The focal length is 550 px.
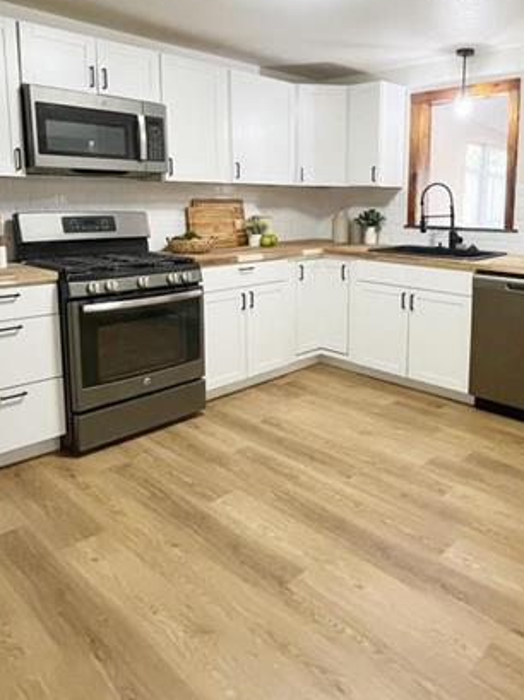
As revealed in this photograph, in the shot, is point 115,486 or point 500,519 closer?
point 500,519

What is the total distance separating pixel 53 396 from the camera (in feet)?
10.0

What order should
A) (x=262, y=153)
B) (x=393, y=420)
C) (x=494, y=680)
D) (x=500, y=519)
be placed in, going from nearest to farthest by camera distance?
(x=494, y=680) < (x=500, y=519) < (x=393, y=420) < (x=262, y=153)

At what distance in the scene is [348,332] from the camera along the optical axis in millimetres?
4161

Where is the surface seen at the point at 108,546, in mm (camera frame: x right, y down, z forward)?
(-561, 731, 2370)

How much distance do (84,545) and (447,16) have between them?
3212 millimetres

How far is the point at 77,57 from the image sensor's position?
3067 millimetres

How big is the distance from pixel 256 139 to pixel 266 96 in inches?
13.5

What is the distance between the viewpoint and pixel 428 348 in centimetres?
364

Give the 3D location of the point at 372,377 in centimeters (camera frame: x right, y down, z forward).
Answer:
(86, 19, 419)

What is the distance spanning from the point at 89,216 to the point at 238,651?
103 inches

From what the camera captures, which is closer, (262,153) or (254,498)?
(254,498)

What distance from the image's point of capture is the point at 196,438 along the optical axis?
3.27 metres

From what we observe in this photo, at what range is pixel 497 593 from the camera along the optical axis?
1.95 meters

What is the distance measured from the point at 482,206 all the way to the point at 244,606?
10.5 ft

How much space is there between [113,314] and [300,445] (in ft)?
3.99

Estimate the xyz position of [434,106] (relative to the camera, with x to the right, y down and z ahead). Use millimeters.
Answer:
(1378, -1950, 4054)

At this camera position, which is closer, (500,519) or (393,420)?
(500,519)

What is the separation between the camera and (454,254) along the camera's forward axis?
3703mm

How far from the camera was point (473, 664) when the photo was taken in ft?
5.54

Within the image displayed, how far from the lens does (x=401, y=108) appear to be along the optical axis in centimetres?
410

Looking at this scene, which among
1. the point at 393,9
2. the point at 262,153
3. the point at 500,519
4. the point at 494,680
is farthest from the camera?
the point at 262,153

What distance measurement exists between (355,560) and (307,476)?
0.65 m
